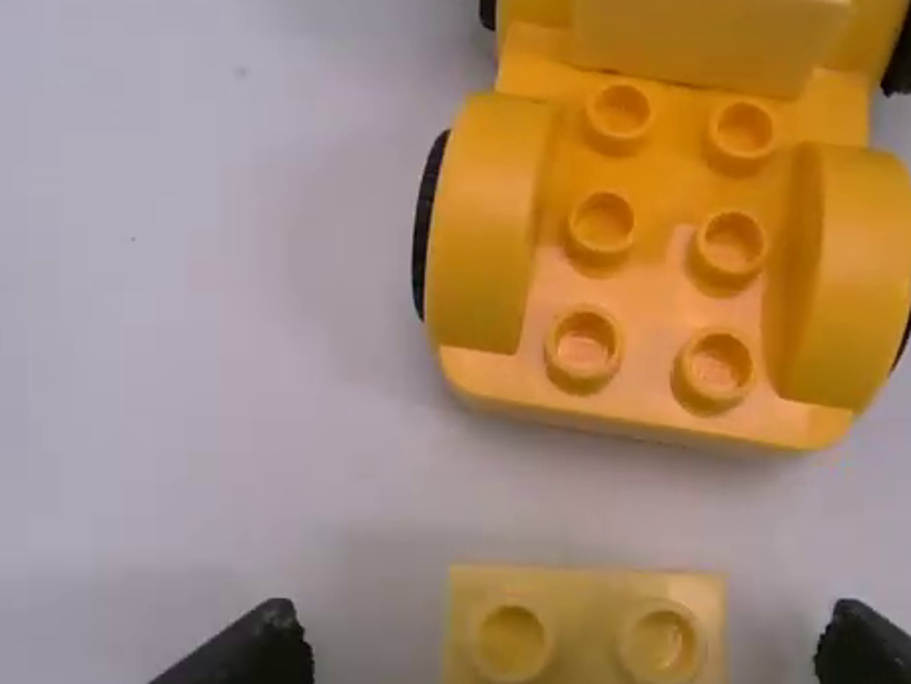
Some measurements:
### For avoiding the yellow plastic-brick car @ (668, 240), which lateral direction is correct for the gripper?
left

### Which vertical image direction should the gripper follow to line up with the yellow plastic-brick car?
up

